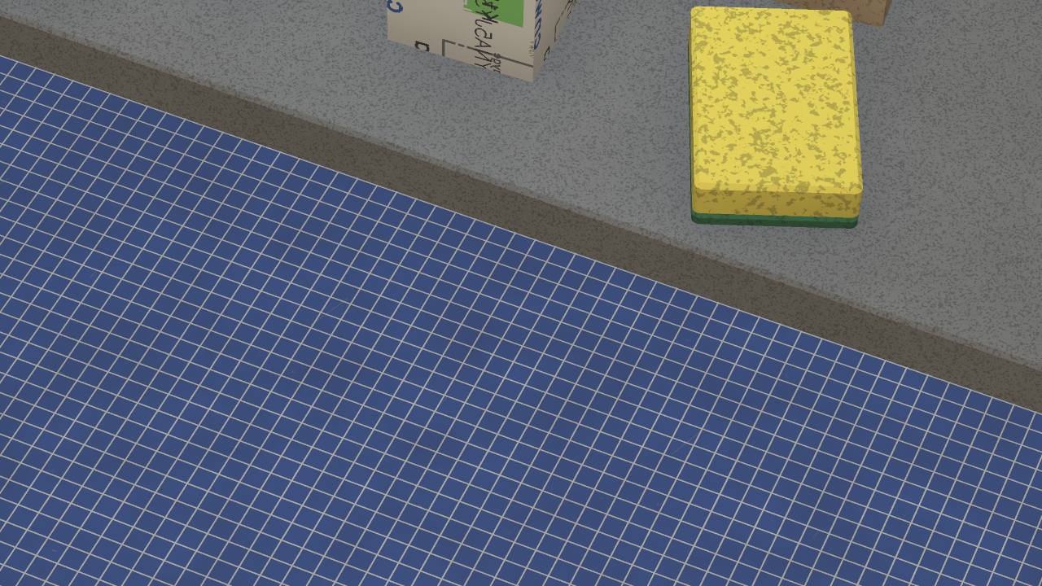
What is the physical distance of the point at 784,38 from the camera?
4.671 ft

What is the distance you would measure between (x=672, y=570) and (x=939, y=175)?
0.979m

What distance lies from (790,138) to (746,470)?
1.046 metres

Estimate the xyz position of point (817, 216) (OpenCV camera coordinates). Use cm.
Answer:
(12.7, -3.3, 138.2)

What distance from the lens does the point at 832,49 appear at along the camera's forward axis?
4.660 feet

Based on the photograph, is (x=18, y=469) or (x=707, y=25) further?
(x=18, y=469)

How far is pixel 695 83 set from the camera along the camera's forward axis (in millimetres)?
1406

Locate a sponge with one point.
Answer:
[773, 118]

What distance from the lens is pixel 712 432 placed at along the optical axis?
2433 mm

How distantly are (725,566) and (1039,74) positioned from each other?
3.138ft

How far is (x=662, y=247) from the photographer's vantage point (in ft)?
4.539

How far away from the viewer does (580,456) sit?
241.6cm

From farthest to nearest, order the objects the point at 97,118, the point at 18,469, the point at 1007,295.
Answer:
the point at 97,118 → the point at 18,469 → the point at 1007,295

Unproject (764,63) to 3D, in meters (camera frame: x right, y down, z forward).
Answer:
(0.107, -0.100, 1.414)

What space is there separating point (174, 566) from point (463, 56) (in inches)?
38.47

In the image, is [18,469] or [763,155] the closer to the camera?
[763,155]

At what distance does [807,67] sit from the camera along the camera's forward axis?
4.635ft

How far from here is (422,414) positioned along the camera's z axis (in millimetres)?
2438
